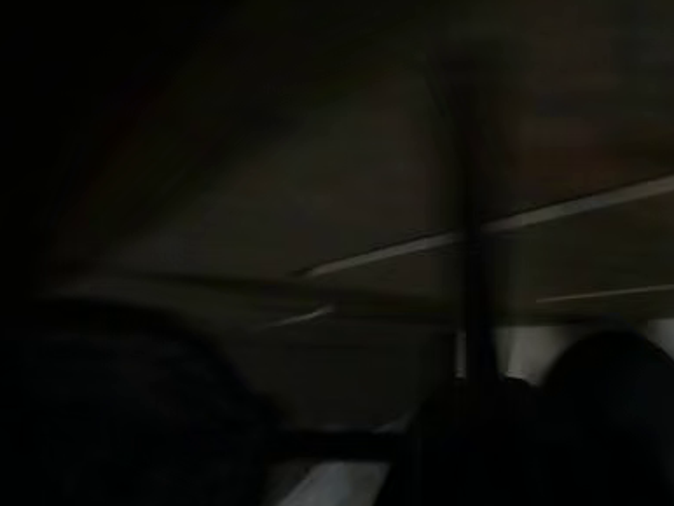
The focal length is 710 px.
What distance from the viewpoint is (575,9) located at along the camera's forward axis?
5.08 inches

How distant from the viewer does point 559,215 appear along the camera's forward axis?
29.8 centimetres

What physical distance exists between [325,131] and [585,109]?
71mm

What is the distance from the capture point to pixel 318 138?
207 millimetres

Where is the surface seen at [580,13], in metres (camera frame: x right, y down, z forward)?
(0.045, -0.045, 0.130)

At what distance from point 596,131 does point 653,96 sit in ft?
0.087

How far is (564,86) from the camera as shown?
16.3 centimetres

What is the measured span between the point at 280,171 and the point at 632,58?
0.128 m

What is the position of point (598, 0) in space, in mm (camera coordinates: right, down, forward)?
(47, -46, 126)

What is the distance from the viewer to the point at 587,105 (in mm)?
175

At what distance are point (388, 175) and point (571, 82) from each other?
9.3 cm

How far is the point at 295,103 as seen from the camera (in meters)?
0.181

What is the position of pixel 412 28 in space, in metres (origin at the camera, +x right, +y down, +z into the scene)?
(0.015, -0.043, 0.139)

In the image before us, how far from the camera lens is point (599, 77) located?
157mm

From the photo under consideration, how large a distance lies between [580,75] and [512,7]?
0.036m

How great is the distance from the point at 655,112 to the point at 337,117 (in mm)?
83

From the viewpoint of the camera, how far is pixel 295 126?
19.8 centimetres

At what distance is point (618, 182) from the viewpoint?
0.792ft
